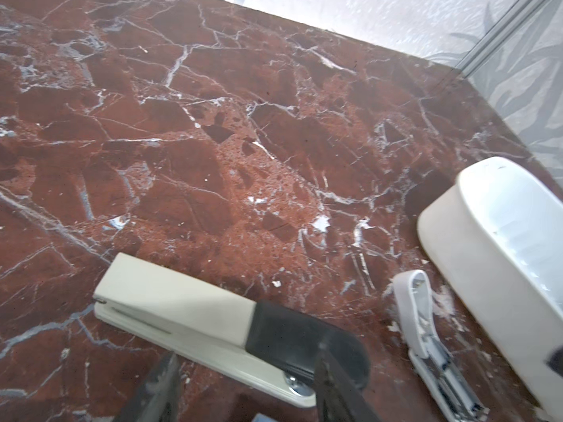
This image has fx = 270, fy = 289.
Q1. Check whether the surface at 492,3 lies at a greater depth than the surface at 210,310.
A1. Yes

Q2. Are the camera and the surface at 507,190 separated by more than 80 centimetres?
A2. No

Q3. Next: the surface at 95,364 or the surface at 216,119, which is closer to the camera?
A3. It looks like the surface at 95,364 is nearer.

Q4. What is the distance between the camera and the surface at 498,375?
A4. 26.0 centimetres, roughly.

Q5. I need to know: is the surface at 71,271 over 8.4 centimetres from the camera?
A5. Yes

